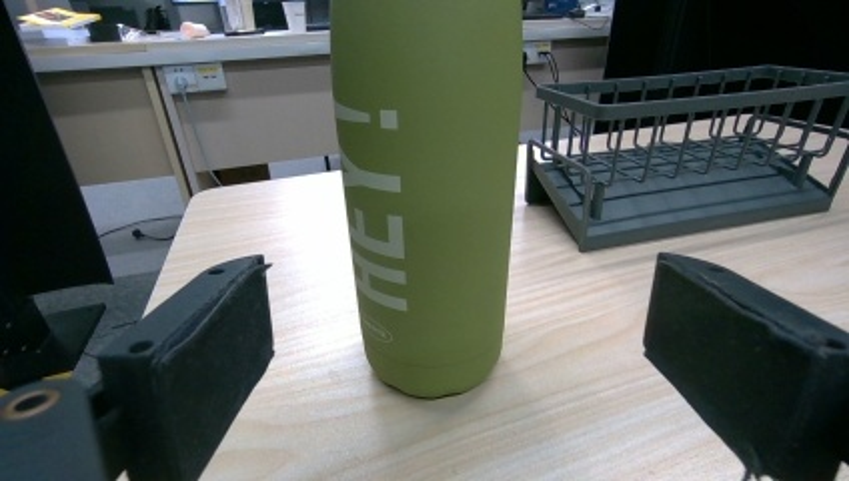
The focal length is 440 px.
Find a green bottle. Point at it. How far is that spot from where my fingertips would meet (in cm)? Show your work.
Where the fingertips would meet: pixel (461, 269), depth ≈ 11.4 cm
Green bottle: pixel (431, 189), depth ≈ 15.0 cm
Ahead = object depth - fingertip depth = 15.0 - 11.4 = 3.6 cm
Right of the fingertips ≈ -0.7 cm
Down from the fingertips ≈ -2.5 cm
Straight-line distance = √(ahead² + right² + down²) = √(3.6² + (-0.7)² + (-2.5)²) = 4.4 cm
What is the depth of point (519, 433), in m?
0.19
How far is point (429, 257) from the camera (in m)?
0.16
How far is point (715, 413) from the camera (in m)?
0.08
